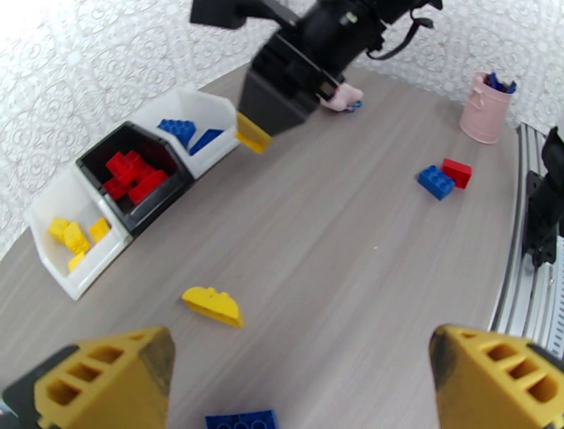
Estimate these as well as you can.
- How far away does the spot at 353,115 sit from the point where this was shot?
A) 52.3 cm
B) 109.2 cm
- A)
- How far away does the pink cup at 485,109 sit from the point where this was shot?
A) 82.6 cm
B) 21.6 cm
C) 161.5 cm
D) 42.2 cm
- D)
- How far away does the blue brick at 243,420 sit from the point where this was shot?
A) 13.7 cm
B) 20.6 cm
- B)
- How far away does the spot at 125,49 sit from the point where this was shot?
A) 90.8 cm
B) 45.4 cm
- B)
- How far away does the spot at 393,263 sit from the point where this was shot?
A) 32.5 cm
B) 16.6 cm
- A)
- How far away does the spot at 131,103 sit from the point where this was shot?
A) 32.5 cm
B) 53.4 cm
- B)
